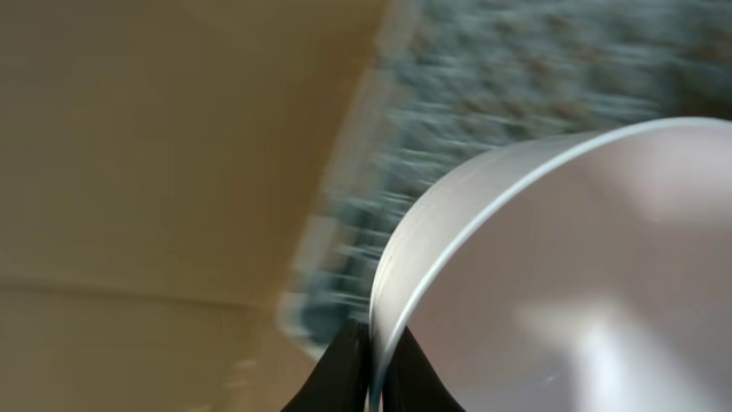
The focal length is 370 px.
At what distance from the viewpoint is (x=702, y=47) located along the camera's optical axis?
0.298 meters

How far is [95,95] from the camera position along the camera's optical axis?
42.6 centimetres

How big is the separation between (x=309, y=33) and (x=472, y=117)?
30.5 cm

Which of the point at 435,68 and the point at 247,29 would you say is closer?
the point at 435,68

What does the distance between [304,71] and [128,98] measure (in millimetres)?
249

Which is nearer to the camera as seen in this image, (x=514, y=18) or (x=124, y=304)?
(x=514, y=18)

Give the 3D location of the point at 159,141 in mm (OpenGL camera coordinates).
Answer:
(-272, 85, -480)

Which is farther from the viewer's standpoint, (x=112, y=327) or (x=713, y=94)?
(x=112, y=327)

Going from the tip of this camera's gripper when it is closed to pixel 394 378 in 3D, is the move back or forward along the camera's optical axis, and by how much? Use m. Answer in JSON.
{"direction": "back", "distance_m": 0.031}

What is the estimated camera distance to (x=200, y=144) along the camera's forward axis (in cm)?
51.3

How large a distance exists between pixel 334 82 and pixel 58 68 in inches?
14.31

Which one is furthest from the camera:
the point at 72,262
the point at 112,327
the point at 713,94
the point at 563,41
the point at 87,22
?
the point at 112,327

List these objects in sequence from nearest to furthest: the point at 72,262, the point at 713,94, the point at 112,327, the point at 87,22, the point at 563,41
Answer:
the point at 713,94 → the point at 563,41 → the point at 87,22 → the point at 72,262 → the point at 112,327

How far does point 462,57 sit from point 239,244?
42.1 centimetres

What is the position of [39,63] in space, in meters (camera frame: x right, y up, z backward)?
(-0.349, 0.152, -0.390)

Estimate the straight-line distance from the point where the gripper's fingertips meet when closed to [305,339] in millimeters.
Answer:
330

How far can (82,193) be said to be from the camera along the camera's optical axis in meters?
0.440

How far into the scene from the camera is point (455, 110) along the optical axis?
45.1 cm

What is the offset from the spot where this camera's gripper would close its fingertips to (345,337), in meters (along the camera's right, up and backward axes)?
(-0.004, 0.006, 0.016)

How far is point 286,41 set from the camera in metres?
0.555

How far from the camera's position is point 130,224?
1.577 feet

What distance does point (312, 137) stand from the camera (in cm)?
62.3

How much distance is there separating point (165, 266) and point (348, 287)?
26.9 centimetres

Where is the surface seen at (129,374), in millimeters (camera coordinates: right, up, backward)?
(-339, -238, -521)

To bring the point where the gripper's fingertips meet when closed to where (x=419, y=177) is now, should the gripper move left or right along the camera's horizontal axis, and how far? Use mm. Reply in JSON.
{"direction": "right", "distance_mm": 63}

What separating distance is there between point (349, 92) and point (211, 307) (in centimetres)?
42.1

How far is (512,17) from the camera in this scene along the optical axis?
0.419 meters
